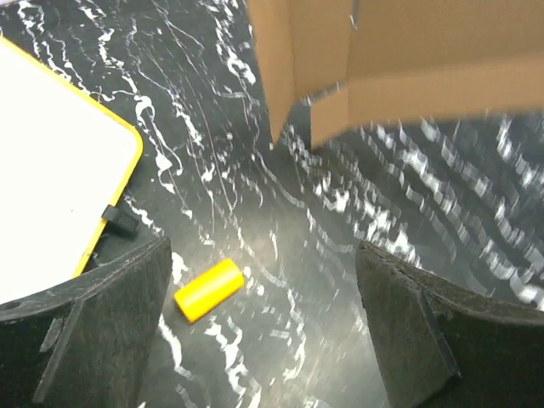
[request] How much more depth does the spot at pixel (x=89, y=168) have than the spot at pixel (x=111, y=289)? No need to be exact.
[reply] About 8 inches.
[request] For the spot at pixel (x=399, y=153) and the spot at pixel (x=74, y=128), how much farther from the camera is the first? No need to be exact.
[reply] About 6 inches.
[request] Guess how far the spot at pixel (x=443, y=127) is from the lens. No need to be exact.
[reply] About 18 inches.
